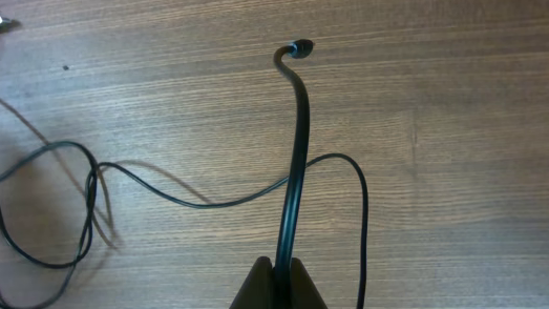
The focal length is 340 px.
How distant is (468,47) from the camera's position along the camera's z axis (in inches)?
11.33

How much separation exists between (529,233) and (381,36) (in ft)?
0.689

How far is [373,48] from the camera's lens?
295 mm

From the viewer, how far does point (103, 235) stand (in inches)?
12.48

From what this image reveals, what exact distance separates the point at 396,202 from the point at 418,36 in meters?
0.146

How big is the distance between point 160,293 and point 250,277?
272mm

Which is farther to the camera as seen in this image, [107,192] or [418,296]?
[107,192]

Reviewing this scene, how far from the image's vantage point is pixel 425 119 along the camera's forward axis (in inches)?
11.46

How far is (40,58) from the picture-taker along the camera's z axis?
32.3 centimetres

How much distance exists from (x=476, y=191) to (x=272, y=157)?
0.177 meters

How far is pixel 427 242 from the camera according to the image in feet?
0.953

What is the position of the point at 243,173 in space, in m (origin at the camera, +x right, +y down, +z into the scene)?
(-0.028, 0.017, 0.305)

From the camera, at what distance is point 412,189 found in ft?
0.958

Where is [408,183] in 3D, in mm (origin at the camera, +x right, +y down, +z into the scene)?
(116, 25, 292)

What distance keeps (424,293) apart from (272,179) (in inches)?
6.45

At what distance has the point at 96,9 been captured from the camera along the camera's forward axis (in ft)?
1.045

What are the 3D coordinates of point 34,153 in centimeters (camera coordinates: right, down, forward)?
(-22.8, -0.1, 32.4)

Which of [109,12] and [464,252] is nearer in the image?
[464,252]

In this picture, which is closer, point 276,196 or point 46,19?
point 276,196

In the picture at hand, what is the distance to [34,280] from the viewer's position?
32.3 centimetres

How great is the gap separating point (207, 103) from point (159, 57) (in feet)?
0.207
